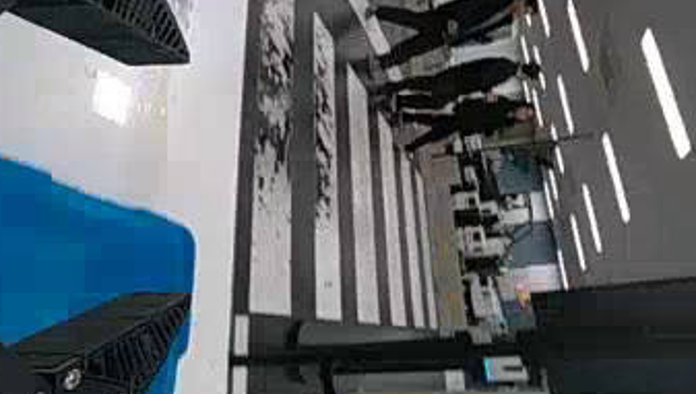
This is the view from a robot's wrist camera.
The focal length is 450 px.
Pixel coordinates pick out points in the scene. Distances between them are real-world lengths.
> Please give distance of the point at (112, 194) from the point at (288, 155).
Roughly 217.3 centimeters.
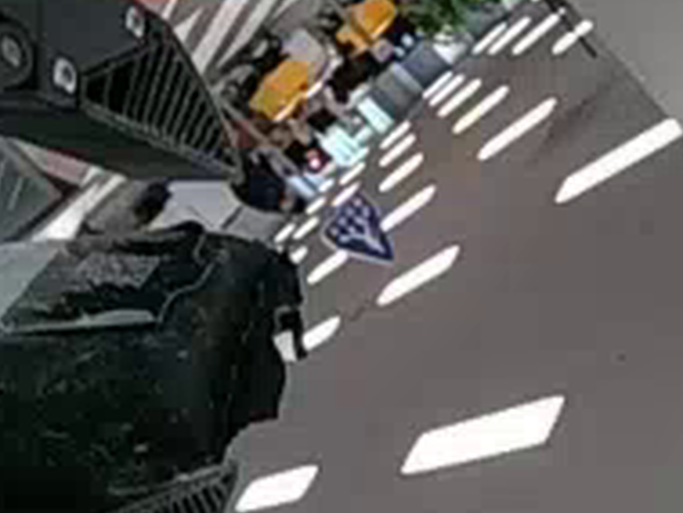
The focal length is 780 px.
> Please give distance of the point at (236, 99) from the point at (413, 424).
Roughly 572.8 centimeters.
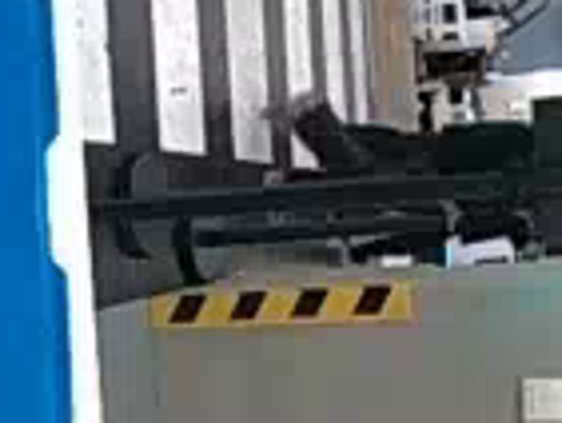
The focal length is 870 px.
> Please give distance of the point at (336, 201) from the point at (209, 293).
Roughly 102.4 centimeters.
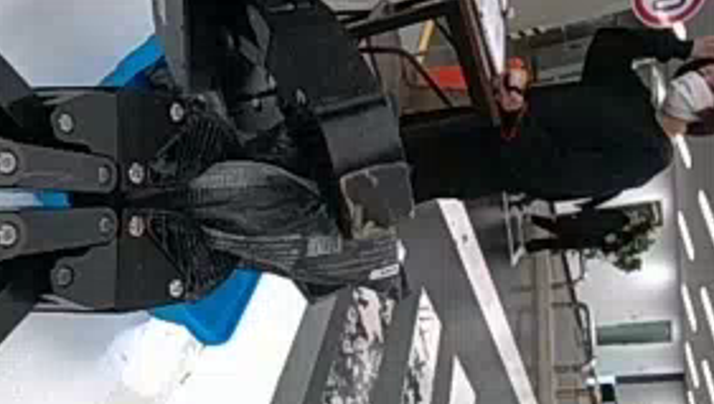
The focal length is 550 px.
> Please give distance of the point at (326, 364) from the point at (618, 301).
Roughly 808.0 centimeters.
